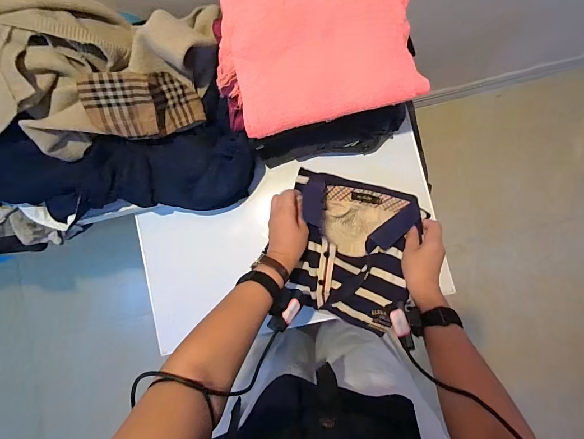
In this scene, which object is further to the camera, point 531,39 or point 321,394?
point 531,39

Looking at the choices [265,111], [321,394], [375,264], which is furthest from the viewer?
[375,264]

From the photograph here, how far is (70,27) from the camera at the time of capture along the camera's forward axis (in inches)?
19.92

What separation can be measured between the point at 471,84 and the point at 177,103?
4.214ft

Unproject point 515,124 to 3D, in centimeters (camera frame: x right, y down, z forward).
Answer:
(93.6, -39.5, 135.5)

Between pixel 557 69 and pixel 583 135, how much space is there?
283mm

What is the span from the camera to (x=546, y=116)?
132.7cm

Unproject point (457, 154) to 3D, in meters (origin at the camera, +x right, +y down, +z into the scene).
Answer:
(0.706, -0.279, 1.386)

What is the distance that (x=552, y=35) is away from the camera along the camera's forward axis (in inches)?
48.36

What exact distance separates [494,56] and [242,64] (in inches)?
49.60

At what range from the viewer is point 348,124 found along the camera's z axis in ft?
2.006

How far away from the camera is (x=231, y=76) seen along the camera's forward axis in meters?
0.523

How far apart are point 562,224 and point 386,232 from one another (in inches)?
49.73

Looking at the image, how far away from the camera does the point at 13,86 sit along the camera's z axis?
45.8 centimetres

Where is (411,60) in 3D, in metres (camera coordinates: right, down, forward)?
(0.184, -0.245, 0.500)

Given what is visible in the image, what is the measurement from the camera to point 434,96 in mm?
1359

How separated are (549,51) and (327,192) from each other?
51.20 inches

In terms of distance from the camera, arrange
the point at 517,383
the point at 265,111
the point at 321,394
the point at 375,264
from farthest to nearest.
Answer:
1. the point at 517,383
2. the point at 375,264
3. the point at 265,111
4. the point at 321,394

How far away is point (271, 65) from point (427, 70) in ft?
3.607

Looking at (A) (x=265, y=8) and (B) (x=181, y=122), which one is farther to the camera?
(B) (x=181, y=122)

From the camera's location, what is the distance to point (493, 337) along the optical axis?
132.0 centimetres

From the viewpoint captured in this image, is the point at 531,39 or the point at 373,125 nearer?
the point at 373,125

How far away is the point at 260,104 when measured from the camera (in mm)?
512
